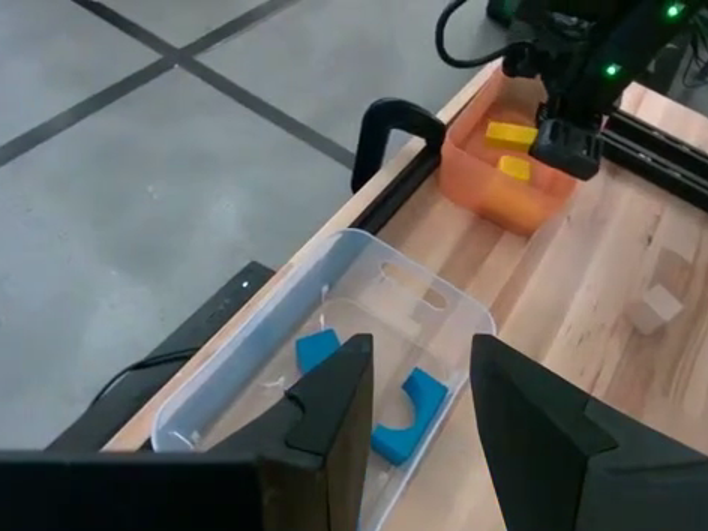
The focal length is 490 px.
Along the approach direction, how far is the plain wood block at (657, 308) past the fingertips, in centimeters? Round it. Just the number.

29

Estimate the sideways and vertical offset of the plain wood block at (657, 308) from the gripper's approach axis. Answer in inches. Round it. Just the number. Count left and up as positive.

-9, -5

